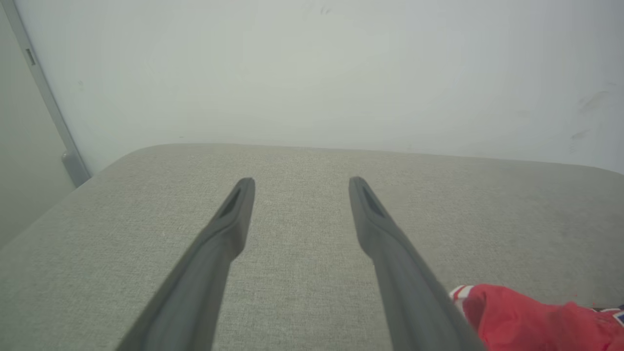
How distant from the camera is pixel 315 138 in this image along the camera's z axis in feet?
2.150

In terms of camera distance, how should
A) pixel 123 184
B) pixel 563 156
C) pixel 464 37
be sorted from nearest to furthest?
pixel 123 184 < pixel 464 37 < pixel 563 156

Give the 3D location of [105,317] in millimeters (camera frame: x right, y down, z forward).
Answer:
(-173, 127, 192)

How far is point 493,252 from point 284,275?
235mm

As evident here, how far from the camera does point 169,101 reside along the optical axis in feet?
2.056

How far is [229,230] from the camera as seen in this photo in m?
0.077

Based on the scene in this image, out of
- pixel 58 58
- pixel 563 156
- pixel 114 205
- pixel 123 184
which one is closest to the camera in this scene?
pixel 114 205

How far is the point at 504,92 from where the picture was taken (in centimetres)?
57.6

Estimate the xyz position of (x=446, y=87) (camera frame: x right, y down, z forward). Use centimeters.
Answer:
(33.2, -19.4, 57.6)

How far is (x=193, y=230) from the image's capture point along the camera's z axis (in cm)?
27.4

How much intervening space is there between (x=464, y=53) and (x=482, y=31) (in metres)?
0.055

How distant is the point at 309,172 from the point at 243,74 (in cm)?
34.0

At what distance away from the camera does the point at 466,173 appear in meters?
0.410

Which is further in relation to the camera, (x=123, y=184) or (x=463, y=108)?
(x=463, y=108)

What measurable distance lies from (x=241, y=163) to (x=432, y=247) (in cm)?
31.3

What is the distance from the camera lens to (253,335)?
0.187 metres

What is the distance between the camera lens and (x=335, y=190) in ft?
1.144

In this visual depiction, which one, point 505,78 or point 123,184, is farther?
point 505,78

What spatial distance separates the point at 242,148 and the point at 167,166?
0.134 metres

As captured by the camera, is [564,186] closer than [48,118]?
Yes

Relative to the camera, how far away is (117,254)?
244 mm

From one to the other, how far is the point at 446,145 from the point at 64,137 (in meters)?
1.112

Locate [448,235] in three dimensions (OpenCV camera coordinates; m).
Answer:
(0.166, 0.082, 0.282)
